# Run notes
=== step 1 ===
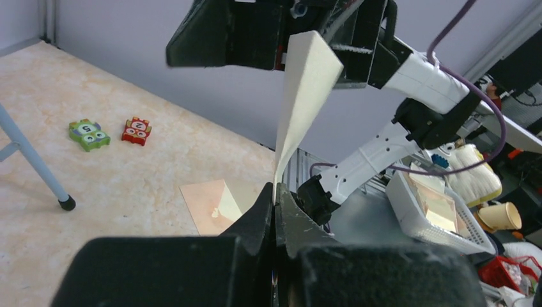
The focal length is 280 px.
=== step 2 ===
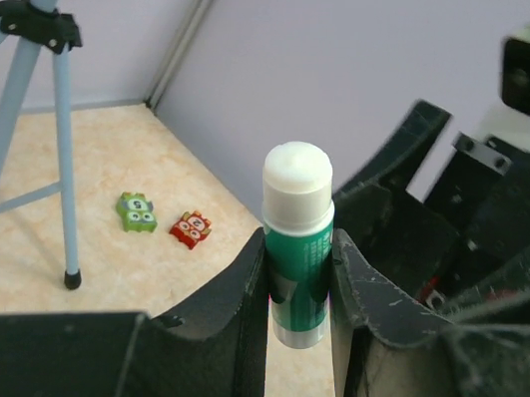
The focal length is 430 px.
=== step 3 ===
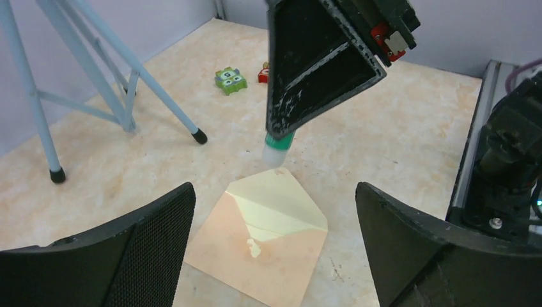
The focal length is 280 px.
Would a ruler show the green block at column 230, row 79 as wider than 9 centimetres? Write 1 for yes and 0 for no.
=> 0
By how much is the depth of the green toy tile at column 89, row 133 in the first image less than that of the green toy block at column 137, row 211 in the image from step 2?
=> 13.0 centimetres
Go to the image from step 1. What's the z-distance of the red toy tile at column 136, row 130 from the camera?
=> 61.8 centimetres
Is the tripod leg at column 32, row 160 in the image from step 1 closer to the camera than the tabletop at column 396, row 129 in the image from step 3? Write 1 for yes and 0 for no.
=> 1
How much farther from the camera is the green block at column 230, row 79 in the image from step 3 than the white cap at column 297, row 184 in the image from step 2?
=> 46.8 centimetres
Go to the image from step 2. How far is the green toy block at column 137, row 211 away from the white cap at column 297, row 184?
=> 63.4 centimetres
